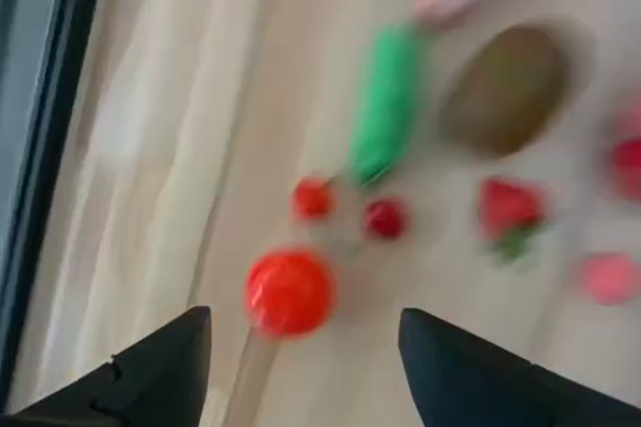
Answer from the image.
1. From the camera, which is not to the left of the other, the red ball located at x=291, y=284 or the green pod located at x=391, y=80?
The green pod.
2. Scanning the picture left to right like English text, which would you reach first, the green pod located at x=391, y=80 or the red ball located at x=291, y=284?
The red ball.
